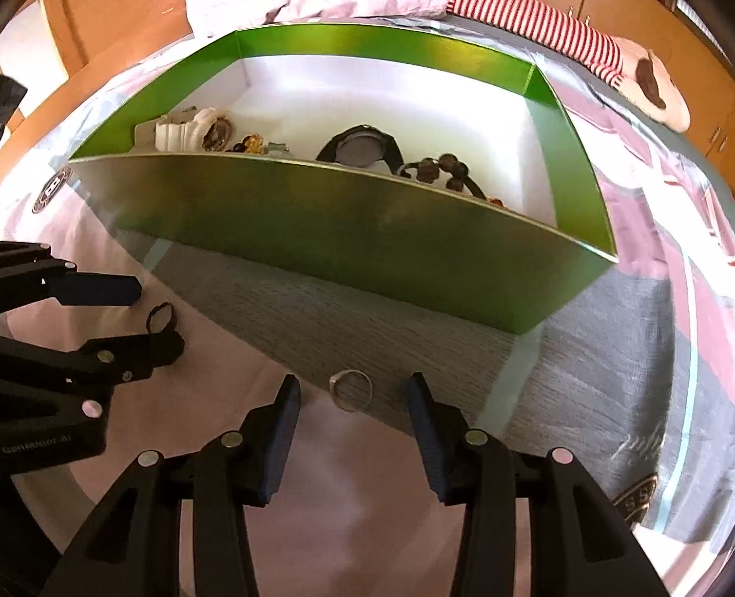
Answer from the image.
- Tell me the distance from the camera to pixel (299,211). [centimetres]
- 10.2 centimeters
- Could you estimate how far pixel (498,470) is from the camera? [centimetres]
- 6.0 centimeters
- Please compare pixel (227,227) and pixel (141,255) and say which is nearer to the camera.
- pixel (227,227)
